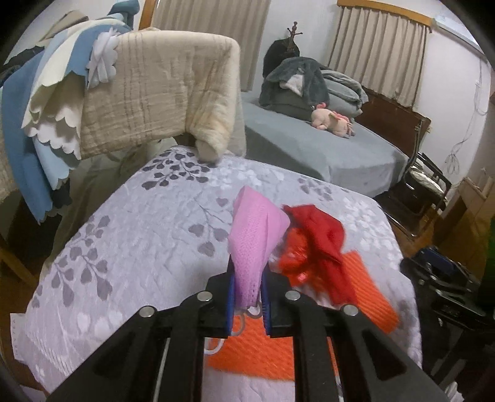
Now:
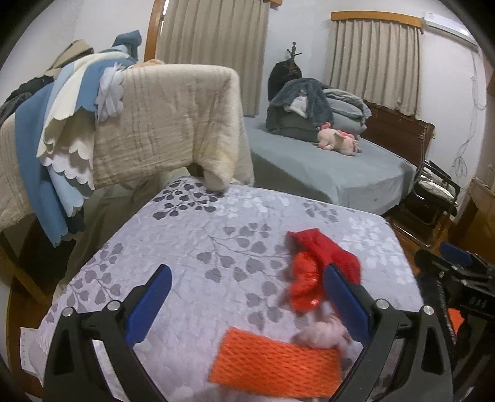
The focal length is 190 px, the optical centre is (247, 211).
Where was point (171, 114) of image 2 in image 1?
[166, 81]
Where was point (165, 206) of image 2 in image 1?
[154, 175]
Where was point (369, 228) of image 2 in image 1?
[363, 210]
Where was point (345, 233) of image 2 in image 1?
[339, 212]
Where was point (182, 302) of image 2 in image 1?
[173, 279]
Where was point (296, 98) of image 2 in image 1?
[293, 75]
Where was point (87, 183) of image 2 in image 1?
[73, 152]
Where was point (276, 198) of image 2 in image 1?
[271, 171]
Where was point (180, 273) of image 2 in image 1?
[171, 246]
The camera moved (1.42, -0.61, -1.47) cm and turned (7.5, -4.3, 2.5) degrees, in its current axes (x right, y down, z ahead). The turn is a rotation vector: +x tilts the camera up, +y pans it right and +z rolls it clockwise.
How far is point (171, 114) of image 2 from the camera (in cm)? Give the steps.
Match in image 1: (166, 81)
Lens distortion: too large to triangulate
Depth ≈ 36.8 cm
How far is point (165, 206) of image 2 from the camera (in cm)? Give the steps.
Match in image 1: (154, 175)
Lens distortion: too large to triangulate
Depth ≈ 36.7 cm
